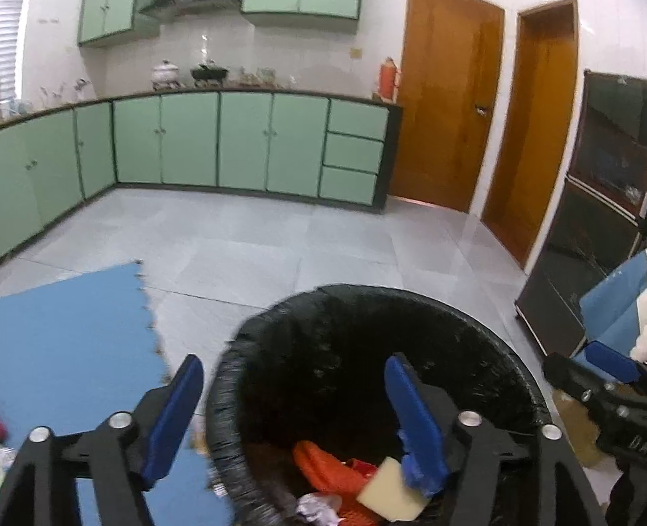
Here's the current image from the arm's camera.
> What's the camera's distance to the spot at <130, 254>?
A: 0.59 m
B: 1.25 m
B: 1.25 m
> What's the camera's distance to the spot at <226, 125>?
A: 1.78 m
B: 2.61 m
A: 1.78 m
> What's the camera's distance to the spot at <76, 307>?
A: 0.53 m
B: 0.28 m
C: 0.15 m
B: 0.28 m
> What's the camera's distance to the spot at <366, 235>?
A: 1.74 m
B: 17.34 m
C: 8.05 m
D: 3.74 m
A: 1.74 m
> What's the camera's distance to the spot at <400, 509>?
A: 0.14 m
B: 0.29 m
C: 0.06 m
B: 0.29 m
